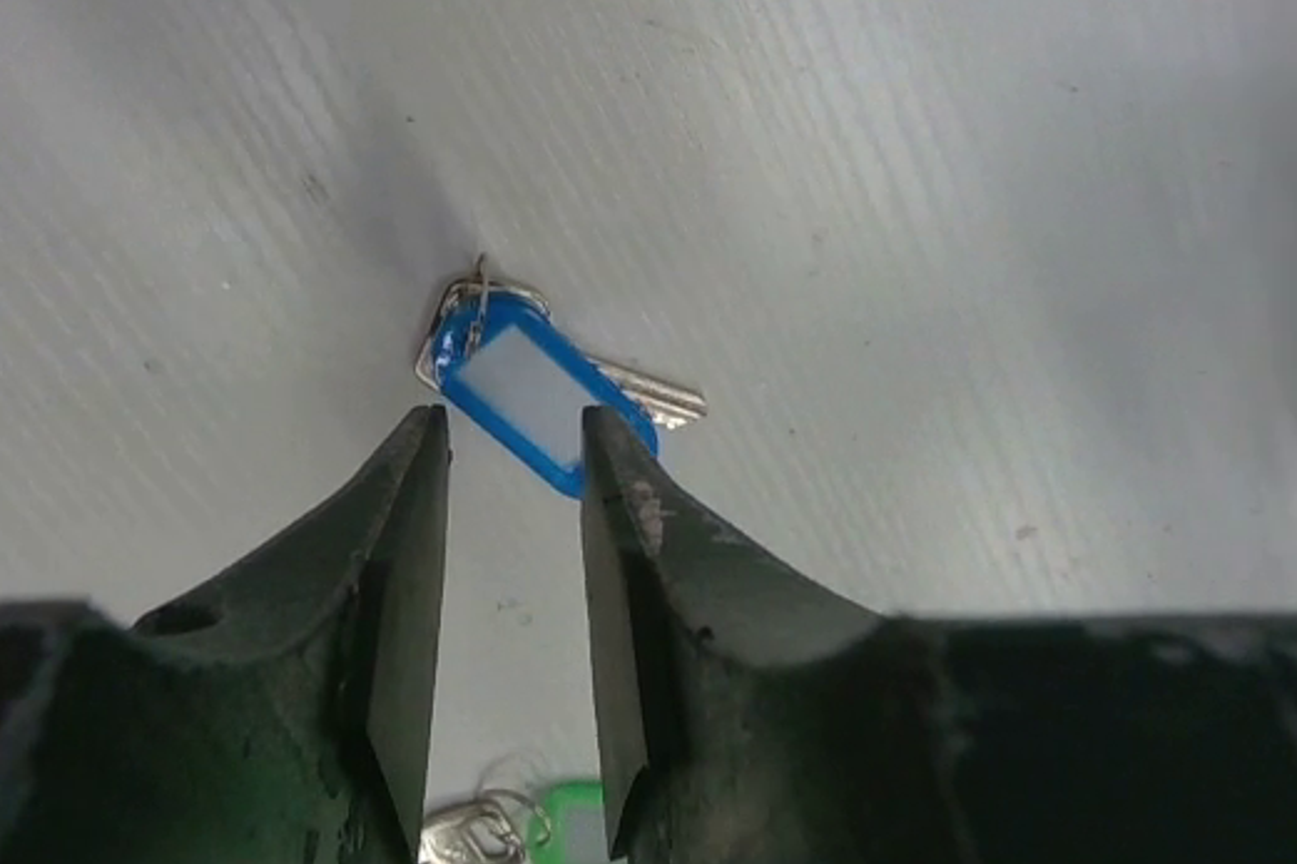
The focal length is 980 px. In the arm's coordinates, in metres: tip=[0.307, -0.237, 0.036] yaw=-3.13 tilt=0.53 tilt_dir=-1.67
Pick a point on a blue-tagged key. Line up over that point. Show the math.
Blue-tagged key: pixel (496, 357)
Spot straight below the gripper: (503, 365)
Error right in the picture ≈ -0.001 m
Error up in the picture ≈ 0.001 m
Picture right, in the arm's axes = (cos(yaw), sin(yaw)) = (cos(-3.13), sin(-3.13)) = (-1.000, -0.012)
Picture up, in the arm's axes = (-sin(yaw), cos(yaw)) = (0.012, -1.000)
Move = error right * picture right + error up * picture up = -0.001 * (-1.000, -0.012) + 0.001 * (0.012, -1.000) = (0.001, -0.001) m
Target = tip + move = (0.307, -0.237) + (0.001, -0.001) = (0.308, -0.238) m
Length of the move = sqrt(0.001^2 + (-0.001)^2) = 0.001 m
Already lined up (within 0.02 m)? 0.001 < 0.02, so yes
